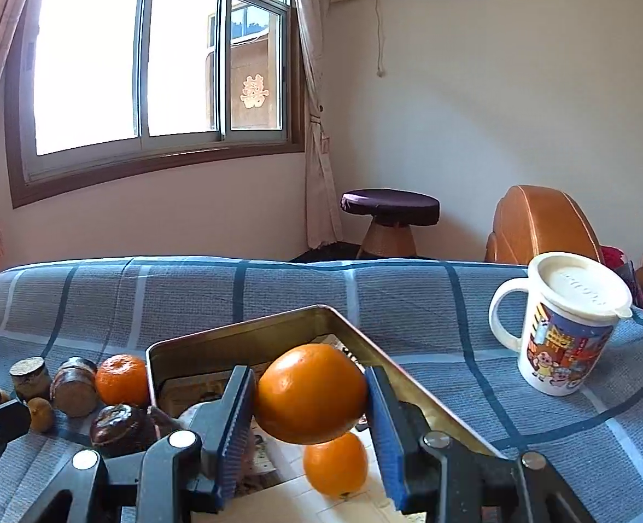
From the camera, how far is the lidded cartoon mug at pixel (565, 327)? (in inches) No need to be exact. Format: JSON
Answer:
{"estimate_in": 8}
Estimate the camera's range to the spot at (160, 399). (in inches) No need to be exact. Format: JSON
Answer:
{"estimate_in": 8}
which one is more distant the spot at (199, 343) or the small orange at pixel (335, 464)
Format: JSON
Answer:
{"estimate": "spot at (199, 343)"}
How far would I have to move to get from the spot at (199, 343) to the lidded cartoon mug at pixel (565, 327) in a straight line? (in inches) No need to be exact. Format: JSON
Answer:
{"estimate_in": 11}
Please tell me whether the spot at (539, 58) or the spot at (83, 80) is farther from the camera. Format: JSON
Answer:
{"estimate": "spot at (539, 58)"}
